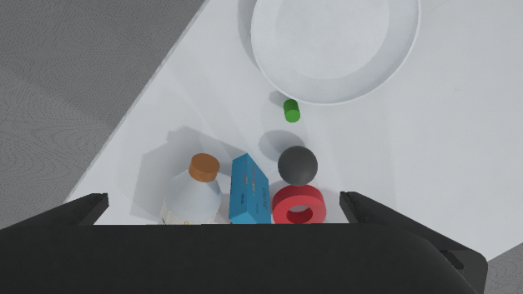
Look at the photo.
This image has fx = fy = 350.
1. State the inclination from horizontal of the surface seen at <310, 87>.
28°
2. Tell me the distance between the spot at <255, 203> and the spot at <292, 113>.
9.5 centimeters
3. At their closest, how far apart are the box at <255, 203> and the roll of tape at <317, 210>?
2.3 centimeters
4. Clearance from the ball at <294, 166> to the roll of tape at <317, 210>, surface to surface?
2.5 centimeters
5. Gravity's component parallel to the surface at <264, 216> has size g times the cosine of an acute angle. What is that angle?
0°
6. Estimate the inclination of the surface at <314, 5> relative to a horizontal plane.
0°
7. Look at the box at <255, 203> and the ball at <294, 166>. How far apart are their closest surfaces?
2.3 centimeters
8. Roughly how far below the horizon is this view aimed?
53°
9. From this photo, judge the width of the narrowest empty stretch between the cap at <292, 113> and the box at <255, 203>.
6.7 centimeters
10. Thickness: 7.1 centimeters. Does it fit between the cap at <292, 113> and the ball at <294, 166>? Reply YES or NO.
NO
